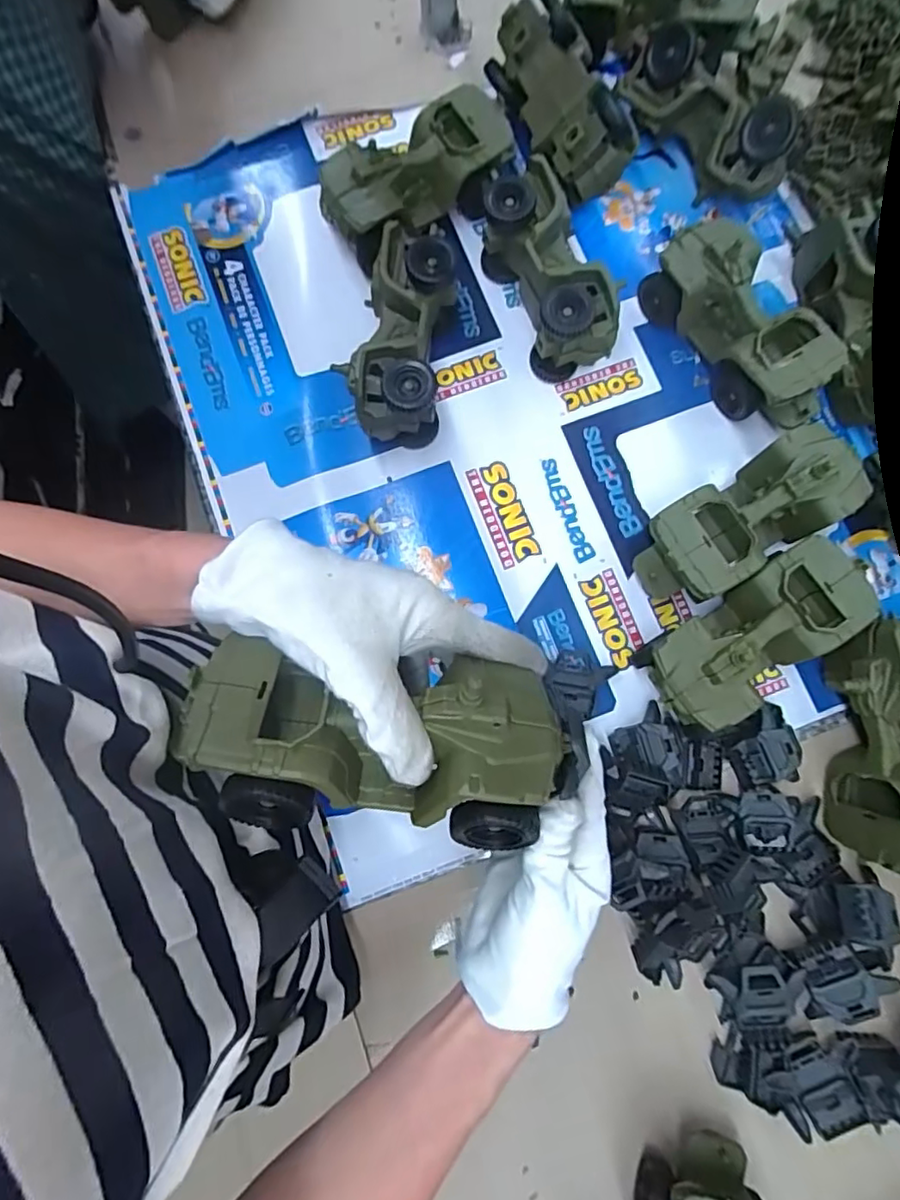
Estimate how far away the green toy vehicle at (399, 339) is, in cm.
52.6
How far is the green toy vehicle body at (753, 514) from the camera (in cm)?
49.3
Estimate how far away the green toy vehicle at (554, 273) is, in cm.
53.4
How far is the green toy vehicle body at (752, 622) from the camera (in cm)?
47.5
